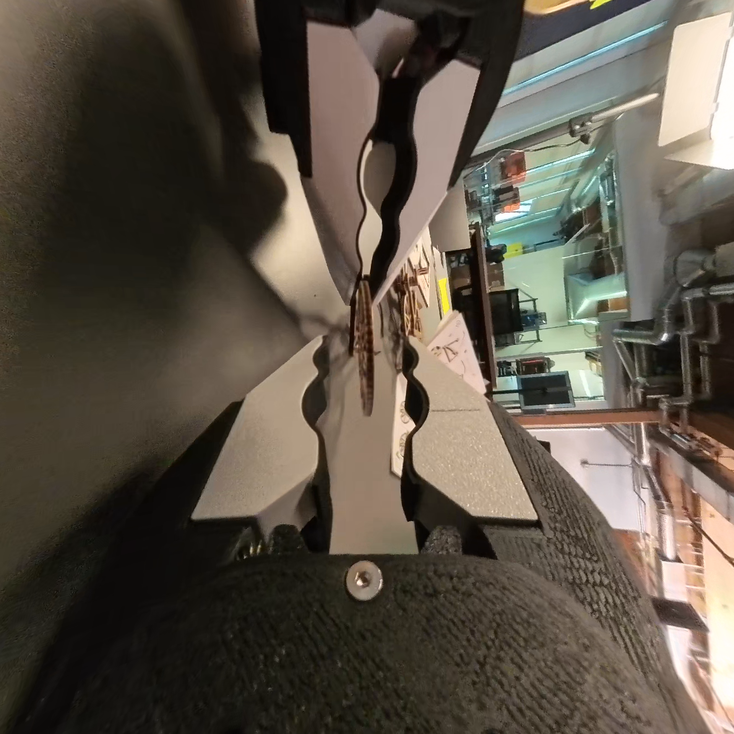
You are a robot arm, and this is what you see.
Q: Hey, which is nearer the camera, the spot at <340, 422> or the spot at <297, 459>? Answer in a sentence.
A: The spot at <297, 459> sits closer.
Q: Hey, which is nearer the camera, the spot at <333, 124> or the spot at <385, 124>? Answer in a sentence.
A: The spot at <333, 124> sits closer.
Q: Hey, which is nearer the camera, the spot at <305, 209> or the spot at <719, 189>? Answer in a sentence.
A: The spot at <305, 209> sits closer.
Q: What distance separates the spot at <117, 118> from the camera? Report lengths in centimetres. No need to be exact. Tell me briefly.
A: About 9cm from the camera.
